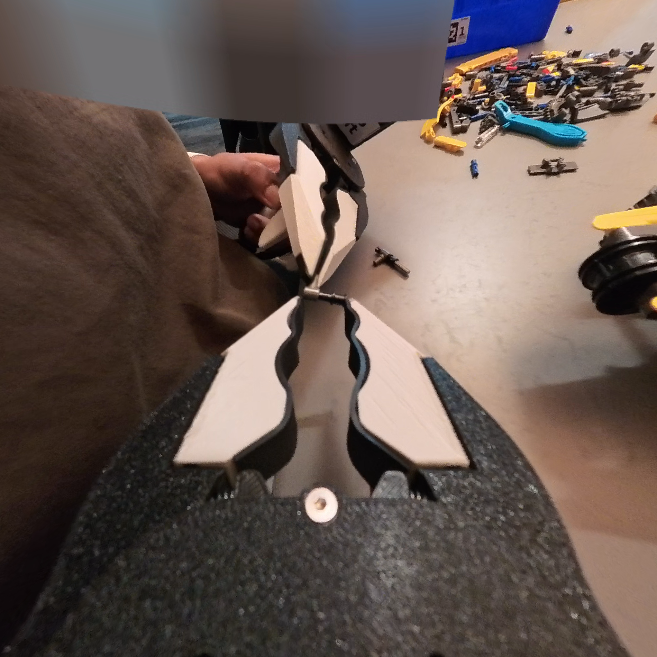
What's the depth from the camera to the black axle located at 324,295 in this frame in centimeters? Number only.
15.0
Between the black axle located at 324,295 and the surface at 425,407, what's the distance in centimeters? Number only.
8.9
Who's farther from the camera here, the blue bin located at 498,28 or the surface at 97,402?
blue bin located at 498,28
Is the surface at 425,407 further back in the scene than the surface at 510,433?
no
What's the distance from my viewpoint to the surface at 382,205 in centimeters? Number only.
28.4
